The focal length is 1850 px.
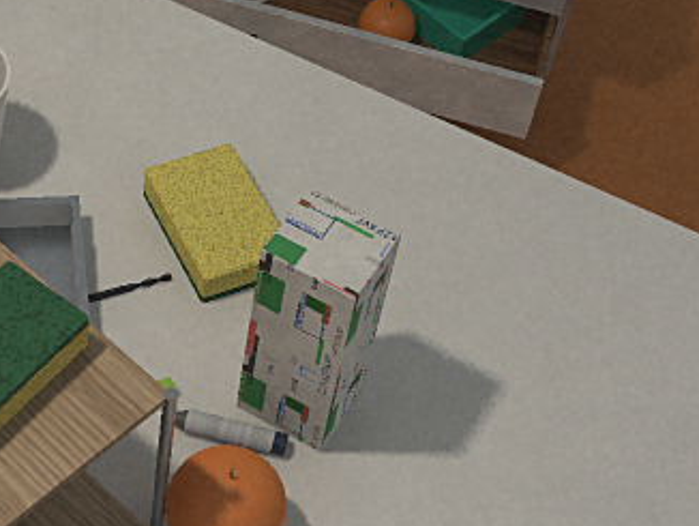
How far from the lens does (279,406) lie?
130.5cm

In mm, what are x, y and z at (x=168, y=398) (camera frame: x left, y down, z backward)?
(109, 82, -1113)

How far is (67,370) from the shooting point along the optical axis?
111.5 cm

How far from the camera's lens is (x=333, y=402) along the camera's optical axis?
127.5 cm

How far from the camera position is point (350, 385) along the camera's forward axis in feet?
4.28

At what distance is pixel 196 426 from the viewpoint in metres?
1.30

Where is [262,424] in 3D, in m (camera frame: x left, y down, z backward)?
(0.063, 0.116, -1.329)

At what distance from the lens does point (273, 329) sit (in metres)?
1.24

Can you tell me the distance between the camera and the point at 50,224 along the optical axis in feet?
4.61

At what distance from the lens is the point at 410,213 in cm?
146.4

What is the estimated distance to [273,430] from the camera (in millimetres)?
1309
